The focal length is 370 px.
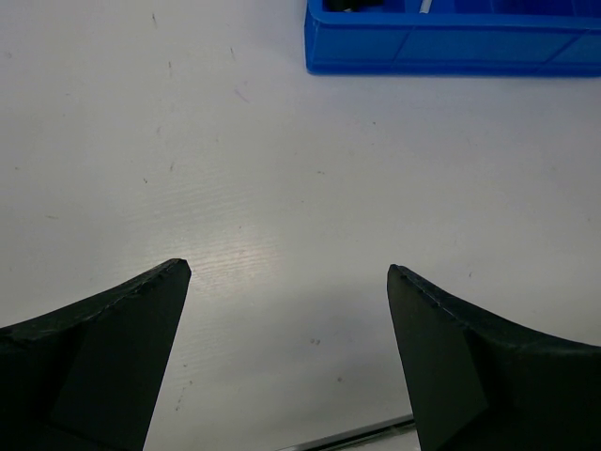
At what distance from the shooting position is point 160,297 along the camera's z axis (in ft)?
0.40

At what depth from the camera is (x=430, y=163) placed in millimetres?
372

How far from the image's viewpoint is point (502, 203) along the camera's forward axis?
373mm

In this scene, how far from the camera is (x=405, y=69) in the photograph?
37.7 cm

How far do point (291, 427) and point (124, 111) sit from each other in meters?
0.33

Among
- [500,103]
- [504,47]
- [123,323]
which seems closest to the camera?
[123,323]

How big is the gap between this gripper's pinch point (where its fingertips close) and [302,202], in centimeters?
21.0

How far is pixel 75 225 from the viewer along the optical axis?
0.33m

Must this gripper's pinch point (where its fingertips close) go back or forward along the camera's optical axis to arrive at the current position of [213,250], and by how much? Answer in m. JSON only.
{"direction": "forward", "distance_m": 0.191}

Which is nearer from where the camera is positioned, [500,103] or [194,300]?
[194,300]

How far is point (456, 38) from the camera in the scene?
331mm

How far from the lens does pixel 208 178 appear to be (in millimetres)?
350

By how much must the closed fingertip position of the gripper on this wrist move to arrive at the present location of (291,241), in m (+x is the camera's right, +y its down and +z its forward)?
(-0.002, -0.004, 0.198)

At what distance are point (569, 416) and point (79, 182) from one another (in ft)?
1.25

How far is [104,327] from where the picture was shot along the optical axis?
8.9 centimetres

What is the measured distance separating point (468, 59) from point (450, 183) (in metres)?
0.12

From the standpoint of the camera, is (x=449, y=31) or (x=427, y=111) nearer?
(x=449, y=31)

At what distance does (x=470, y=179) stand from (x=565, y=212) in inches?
4.22

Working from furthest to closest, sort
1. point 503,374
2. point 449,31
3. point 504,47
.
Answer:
point 504,47, point 449,31, point 503,374

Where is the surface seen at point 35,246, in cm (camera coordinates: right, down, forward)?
(-23.8, 1.6, 32.7)

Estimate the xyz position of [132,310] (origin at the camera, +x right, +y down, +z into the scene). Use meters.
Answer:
(-0.047, 0.023, 0.103)

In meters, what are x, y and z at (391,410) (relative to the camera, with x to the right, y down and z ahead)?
(0.082, 0.165, 0.333)

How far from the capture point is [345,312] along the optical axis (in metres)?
0.34

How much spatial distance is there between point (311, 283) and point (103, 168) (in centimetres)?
22.2

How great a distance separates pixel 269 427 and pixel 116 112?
1.068 ft

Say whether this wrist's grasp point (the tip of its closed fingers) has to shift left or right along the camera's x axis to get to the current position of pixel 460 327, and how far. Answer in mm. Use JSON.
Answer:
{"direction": "right", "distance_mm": 42}

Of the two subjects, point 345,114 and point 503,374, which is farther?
point 345,114
